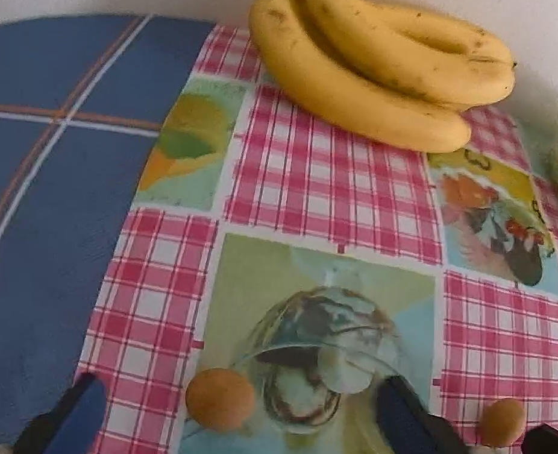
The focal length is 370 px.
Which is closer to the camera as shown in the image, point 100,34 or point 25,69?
point 25,69

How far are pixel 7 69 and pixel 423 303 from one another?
35.6cm

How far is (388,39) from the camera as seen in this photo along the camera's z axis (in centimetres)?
20.3

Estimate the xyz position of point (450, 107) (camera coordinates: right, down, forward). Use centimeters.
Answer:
(11.9, -8.5, 22.8)

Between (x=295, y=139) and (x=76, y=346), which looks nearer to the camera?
(x=76, y=346)

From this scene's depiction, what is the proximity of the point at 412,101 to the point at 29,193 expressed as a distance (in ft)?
0.79

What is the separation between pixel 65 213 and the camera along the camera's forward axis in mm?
173

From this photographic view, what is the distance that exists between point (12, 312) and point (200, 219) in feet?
0.35

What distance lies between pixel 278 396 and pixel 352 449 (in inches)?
1.66

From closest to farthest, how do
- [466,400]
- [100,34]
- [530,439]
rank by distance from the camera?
[530,439], [466,400], [100,34]

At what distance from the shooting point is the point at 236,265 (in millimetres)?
173

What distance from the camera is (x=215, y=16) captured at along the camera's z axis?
295 mm

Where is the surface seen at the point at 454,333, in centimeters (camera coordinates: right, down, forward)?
(9.5, 5.3, 17.6)

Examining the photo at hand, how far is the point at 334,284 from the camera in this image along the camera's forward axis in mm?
177

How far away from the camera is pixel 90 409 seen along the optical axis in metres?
0.07

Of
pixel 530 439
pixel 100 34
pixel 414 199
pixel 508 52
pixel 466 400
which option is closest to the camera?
pixel 530 439

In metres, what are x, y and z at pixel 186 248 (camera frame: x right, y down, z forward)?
(-0.044, 0.010, 0.173)

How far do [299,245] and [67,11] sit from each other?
1.092 ft

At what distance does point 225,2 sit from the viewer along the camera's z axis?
284 mm

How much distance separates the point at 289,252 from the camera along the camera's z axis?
0.595 ft

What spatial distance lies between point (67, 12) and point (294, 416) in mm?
397

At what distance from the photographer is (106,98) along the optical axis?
0.732 ft
